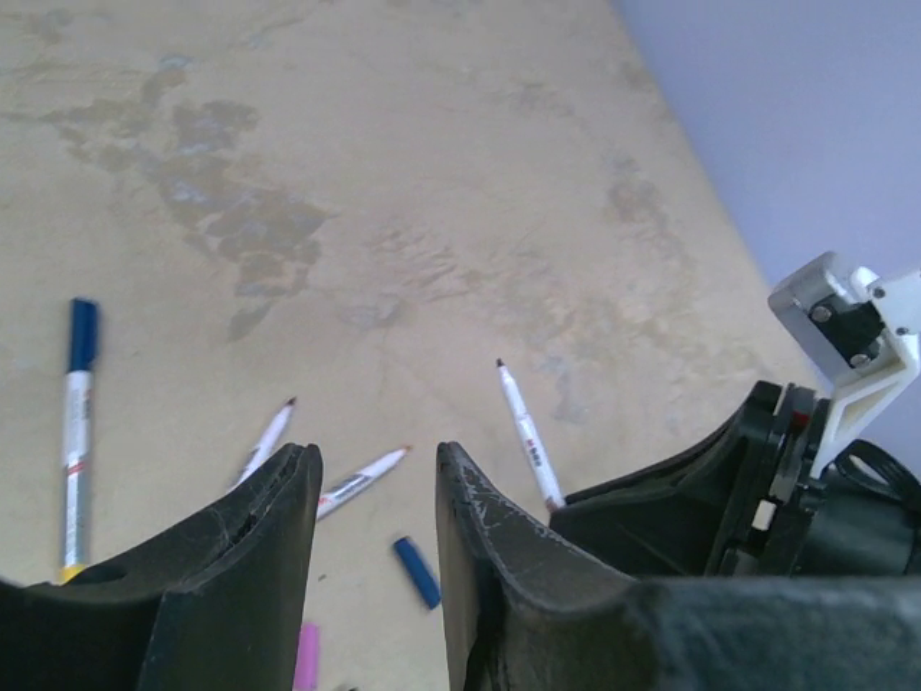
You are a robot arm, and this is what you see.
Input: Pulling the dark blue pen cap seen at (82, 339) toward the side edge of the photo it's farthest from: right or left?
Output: right
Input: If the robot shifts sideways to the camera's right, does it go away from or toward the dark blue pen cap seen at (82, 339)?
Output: away from
